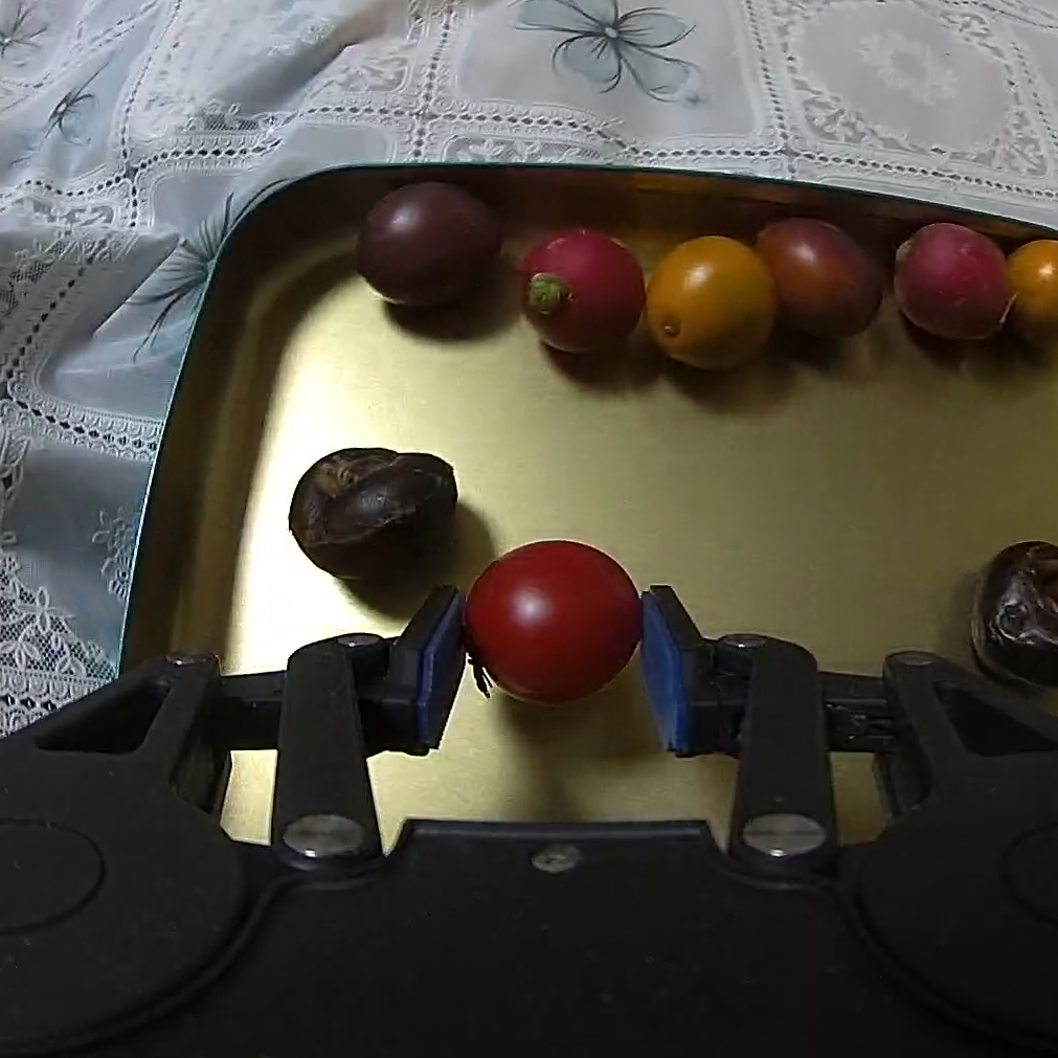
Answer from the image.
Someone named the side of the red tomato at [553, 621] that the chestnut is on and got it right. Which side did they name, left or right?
Left
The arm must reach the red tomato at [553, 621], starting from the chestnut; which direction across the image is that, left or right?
Right
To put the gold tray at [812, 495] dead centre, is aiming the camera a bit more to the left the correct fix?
No
